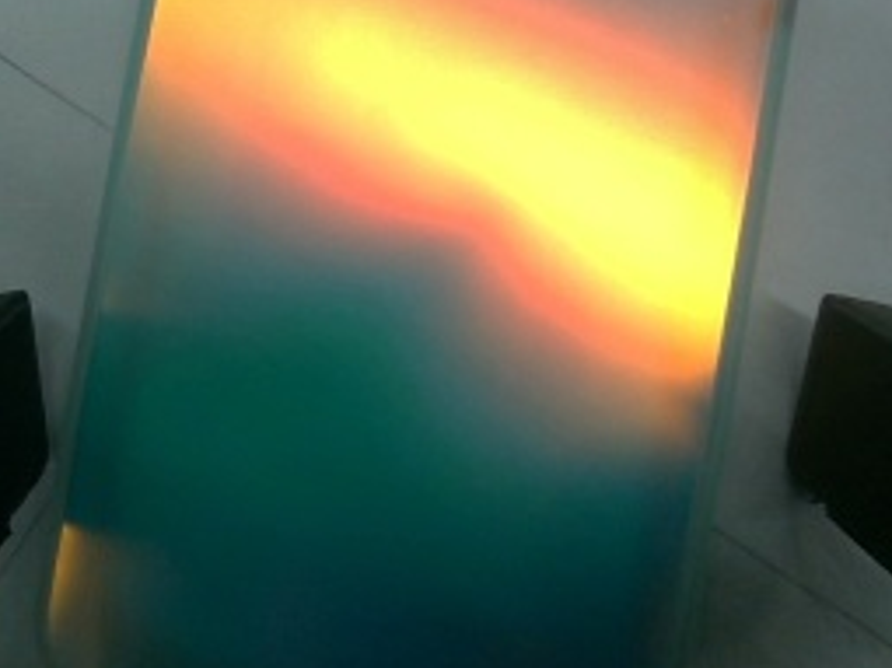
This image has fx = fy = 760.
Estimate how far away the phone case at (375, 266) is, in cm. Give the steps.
Physical span ~ 8.2 cm
Opposite edges: (104, 223), (739, 324)
Apparent span = sqrt((739 - 104)**2 + (324 - 223)**2) = 643 px
Distance = focal length * physical span / apparent span = 760 * 8.2 / 643 = 9.7 cm
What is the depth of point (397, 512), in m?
0.088
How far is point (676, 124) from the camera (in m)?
0.095
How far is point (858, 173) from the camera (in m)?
0.096
